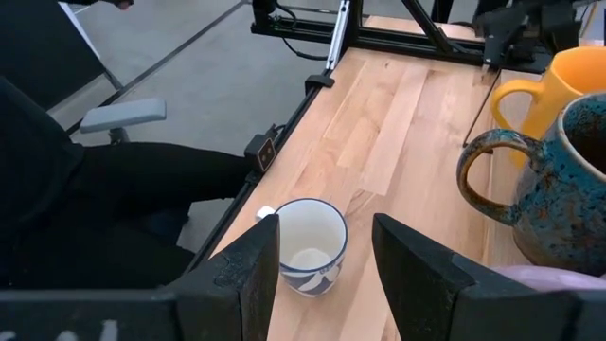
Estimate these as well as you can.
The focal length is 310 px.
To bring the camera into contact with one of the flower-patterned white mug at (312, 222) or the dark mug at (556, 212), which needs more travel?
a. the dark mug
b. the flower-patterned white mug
b.
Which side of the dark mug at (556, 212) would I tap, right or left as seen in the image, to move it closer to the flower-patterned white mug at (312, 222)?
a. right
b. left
a.
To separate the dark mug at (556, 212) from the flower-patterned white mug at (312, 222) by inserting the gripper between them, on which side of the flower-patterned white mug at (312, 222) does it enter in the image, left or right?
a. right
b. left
a.
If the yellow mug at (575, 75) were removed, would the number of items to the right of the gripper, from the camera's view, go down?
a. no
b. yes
b.
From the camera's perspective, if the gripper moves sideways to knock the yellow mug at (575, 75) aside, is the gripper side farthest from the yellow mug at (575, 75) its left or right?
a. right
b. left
b.
